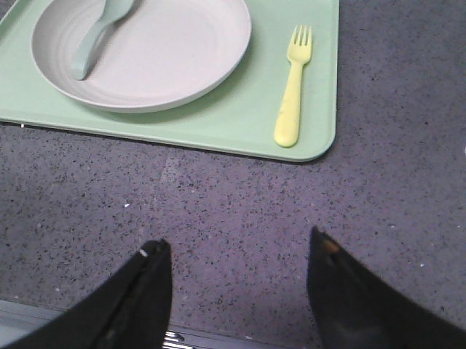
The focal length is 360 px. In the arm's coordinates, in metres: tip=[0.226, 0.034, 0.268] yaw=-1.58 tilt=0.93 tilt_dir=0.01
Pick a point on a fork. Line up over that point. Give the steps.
Fork: at (300, 47)
Spot straight below the gripper: (244, 336)
Offset right in the image ≈ 0.068 m
Offset up in the image ≈ 0.281 m
Image right, in the arm's axes = (cos(yaw), sin(yaw)) = (cos(-1.58), sin(-1.58)) = (-0.009, -1.000)
Image up, in the arm's axes = (-sin(yaw), cos(yaw)) = (1.000, -0.009)
Move = offset right · image right + offset up · image up = 0.068 · (-0.009, -1.000) + 0.281 · (1.000, -0.009) = (0.280, -0.071) m
Target = tip + move = (0.226, 0.034) + (0.280, -0.071) = (0.506, -0.037) m
Distance to move = √(0.280² + (-0.071)²) = 0.289 m
Lined up before moving (within 0.02 m)? 0.289 ≥ 0.02, so no
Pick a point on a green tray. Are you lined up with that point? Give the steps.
Green tray: at (230, 120)
Spot straight below the gripper: (244, 336)
Offset right in the image ≈ -0.008 m
Offset up in the image ≈ 0.187 m
Image right, in the arm's axes = (cos(yaw), sin(yaw)) = (cos(-1.58), sin(-1.58)) = (-0.009, -1.000)
Image up, in the arm's axes = (-sin(yaw), cos(yaw)) = (1.000, -0.009)
Move = offset right · image right + offset up · image up = -0.008 · (-0.009, -1.000) + 0.187 · (1.000, -0.009) = (0.187, 0.006) m
Target = tip + move = (0.226, 0.034) + (0.187, 0.006) = (0.413, 0.040) m
Distance to move = √(0.187² + 0.006²) = 0.187 m
Lined up (within 0.02 m)? 0.187 ≥ 0.02, so no
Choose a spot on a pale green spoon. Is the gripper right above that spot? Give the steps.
Pale green spoon: at (78, 65)
Spot straight below the gripper: (244, 336)
Offset right in the image ≈ -0.159 m
Offset up in the image ≈ 0.246 m
Image right, in the arm's axes = (cos(yaw), sin(yaw)) = (cos(-1.58), sin(-1.58)) = (-0.009, -1.000)
Image up, in the arm's axes = (-sin(yaw), cos(yaw)) = (1.000, -0.009)
Move = offset right · image right + offset up · image up = -0.159 · (-0.009, -1.000) + 0.246 · (1.000, -0.009) = (0.247, 0.157) m
Target = tip + move = (0.226, 0.034) + (0.247, 0.157) = (0.473, 0.191) m
Distance to move = √(0.247² + 0.157²) = 0.293 m
Lined up (within 0.02 m)? 0.293 ≥ 0.02, so no
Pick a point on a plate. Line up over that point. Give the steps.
Plate: at (170, 52)
Spot straight below the gripper: (244, 336)
Offset right in the image ≈ -0.072 m
Offset up in the image ≈ 0.278 m
Image right, in the arm's axes = (cos(yaw), sin(yaw)) = (cos(-1.58), sin(-1.58)) = (-0.009, -1.000)
Image up, in the arm's axes = (-sin(yaw), cos(yaw)) = (1.000, -0.009)
Move = offset right · image right + offset up · image up = -0.072 · (-0.009, -1.000) + 0.278 · (1.000, -0.009) = (0.279, 0.069) m
Target = tip + move = (0.226, 0.034) + (0.279, 0.069) = (0.505, 0.103) m
Distance to move = √(0.279² + 0.069²) = 0.287 m
Lined up before moving (within 0.02 m)? 0.287 ≥ 0.02, so no
